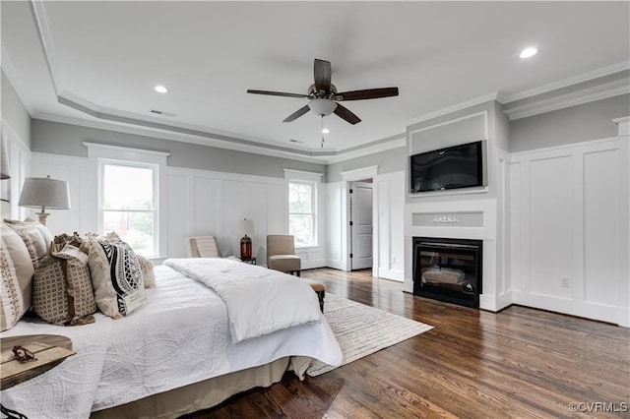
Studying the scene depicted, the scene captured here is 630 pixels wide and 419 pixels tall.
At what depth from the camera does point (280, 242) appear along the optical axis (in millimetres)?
5941

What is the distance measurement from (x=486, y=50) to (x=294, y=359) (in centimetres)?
326

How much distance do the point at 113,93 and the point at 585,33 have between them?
16.4 feet

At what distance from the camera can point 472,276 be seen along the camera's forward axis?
3949 millimetres

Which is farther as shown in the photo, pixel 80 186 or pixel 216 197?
pixel 216 197

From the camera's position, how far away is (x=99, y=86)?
346 cm

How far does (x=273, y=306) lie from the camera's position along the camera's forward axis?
204 cm

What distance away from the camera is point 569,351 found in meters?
2.65

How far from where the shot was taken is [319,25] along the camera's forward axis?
240 centimetres

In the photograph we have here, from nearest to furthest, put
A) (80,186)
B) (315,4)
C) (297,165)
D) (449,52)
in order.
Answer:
(315,4)
(449,52)
(80,186)
(297,165)

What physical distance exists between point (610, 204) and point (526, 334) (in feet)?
6.12

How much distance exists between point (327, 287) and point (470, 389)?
320cm

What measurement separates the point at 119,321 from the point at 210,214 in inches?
155

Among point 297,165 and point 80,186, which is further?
point 297,165

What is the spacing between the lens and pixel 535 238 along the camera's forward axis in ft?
12.9

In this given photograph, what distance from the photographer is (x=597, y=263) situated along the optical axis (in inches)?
136

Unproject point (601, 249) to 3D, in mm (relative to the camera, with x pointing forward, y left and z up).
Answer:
(3432, -3362, -467)

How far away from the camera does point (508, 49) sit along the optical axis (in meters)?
2.76

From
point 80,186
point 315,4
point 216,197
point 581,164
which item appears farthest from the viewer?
point 216,197

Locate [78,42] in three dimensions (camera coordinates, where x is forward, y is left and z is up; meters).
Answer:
(2.62, 2.12, 1.49)

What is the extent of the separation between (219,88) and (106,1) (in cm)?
145

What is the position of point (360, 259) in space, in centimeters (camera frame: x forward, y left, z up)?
(701, -110, -119)

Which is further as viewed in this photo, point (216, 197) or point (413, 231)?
point (216, 197)
